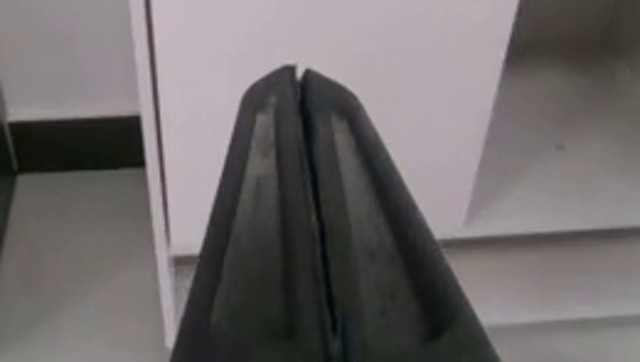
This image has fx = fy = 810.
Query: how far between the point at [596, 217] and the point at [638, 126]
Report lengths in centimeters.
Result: 12.4 cm or so.
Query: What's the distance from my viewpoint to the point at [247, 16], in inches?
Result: It's 19.8 in away.
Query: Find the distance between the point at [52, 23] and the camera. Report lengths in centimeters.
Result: It's about 76.8 cm away.
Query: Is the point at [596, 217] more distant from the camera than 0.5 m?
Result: Yes
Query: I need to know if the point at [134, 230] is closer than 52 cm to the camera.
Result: No
